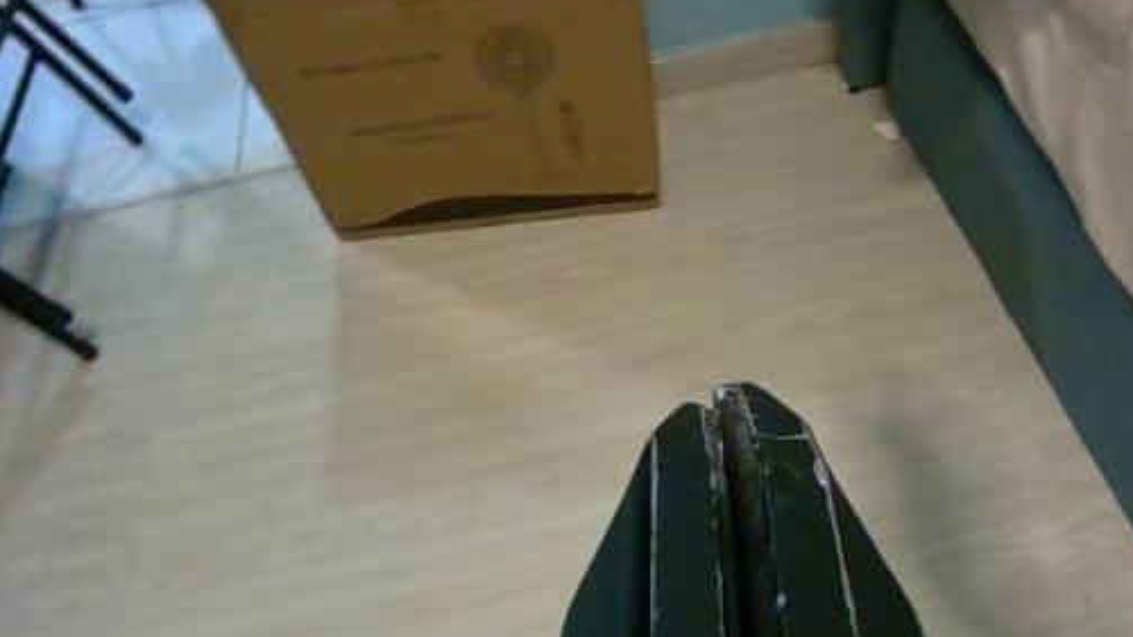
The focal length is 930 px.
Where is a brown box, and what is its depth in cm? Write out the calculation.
Location: (431, 17)
Edge pixels: (238, 58), (640, 8)
Span in the image = sqrt((640 - 238)^2 + (58 - 8)^2) = 405 px
Physical span ≈ 41.1 cm
Depth = focal length * physical span / span in the image = 930 * 41.1 / 405 = 94.4 cm
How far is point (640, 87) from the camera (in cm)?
99.6
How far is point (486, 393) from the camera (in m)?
1.014
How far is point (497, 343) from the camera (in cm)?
105.4
